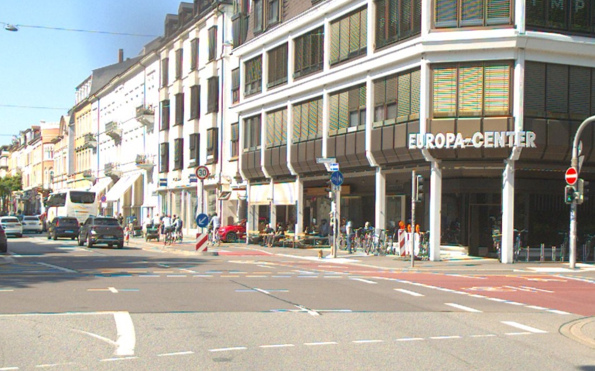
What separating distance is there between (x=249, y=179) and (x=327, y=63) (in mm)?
13519

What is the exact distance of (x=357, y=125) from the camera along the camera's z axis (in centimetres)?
4065

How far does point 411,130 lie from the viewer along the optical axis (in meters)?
36.0

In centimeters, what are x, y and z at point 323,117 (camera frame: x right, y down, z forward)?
(125, -315, 4371)

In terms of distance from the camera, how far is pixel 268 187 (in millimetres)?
52605

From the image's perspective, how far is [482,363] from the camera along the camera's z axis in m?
10.5

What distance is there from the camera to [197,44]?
65.2 metres

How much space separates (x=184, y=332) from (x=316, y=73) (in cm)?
3324

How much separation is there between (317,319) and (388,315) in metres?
1.40

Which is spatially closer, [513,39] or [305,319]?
[305,319]

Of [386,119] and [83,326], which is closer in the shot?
[83,326]

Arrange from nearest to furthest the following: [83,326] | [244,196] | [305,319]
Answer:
[83,326]
[305,319]
[244,196]

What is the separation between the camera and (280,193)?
50.6m

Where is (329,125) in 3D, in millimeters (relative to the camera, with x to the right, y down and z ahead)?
(1577, -2720, 43616)

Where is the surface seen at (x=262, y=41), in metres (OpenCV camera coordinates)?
(-1.94, -7.74, 51.44)

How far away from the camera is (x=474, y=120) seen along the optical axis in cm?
3411

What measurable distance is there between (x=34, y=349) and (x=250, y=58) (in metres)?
44.1

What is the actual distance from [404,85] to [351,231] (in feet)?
25.3

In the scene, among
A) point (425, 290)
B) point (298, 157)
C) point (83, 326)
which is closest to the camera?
point (83, 326)

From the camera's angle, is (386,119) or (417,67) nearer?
(417,67)

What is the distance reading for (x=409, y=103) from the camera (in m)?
36.5

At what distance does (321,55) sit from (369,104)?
21.8 ft

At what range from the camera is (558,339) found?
41.8 ft
